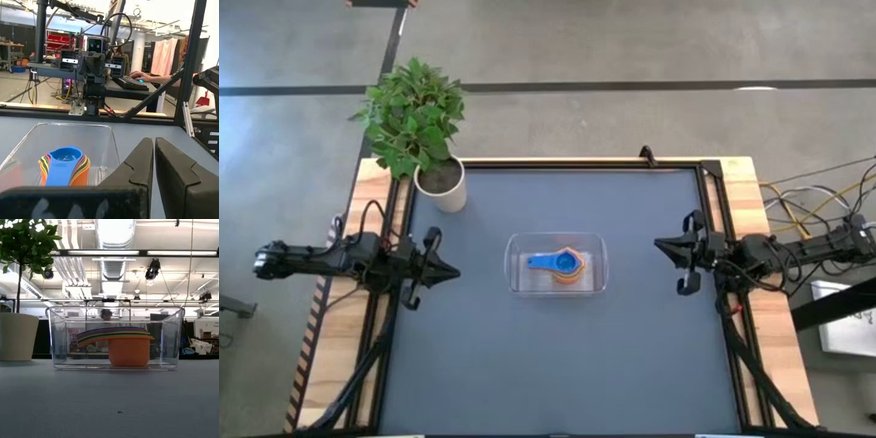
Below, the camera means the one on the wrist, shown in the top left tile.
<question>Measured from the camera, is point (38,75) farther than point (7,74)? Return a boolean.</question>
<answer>false</answer>
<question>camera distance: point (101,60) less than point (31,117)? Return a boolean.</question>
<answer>true</answer>
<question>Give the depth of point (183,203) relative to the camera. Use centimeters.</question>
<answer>Approximately 5.7 cm.</answer>
